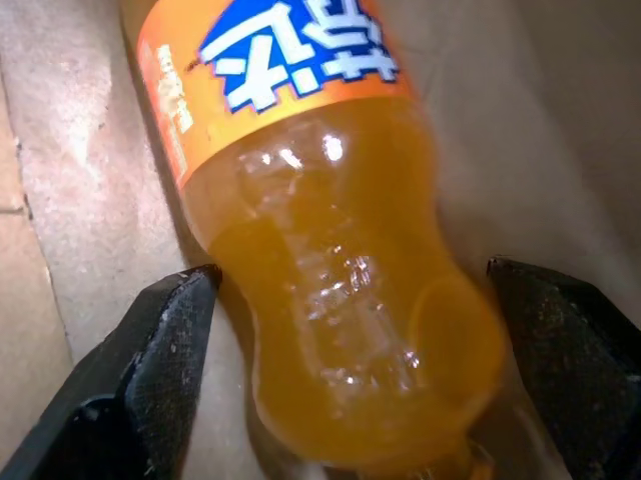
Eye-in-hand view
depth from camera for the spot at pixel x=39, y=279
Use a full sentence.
The spot at pixel x=39, y=279 lies at roughly 9.3 cm from the camera.
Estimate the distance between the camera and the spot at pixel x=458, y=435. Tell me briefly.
The spot at pixel x=458, y=435 sits 7.4 cm from the camera.
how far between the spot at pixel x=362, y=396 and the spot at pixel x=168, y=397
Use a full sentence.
Going straight from the spot at pixel x=362, y=396 to the spot at pixel x=168, y=397 covers 3.5 cm.
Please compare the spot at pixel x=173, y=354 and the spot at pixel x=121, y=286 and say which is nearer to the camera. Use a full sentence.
Of the spot at pixel x=173, y=354 and the spot at pixel x=121, y=286, the one in front from the camera's view is the spot at pixel x=173, y=354.
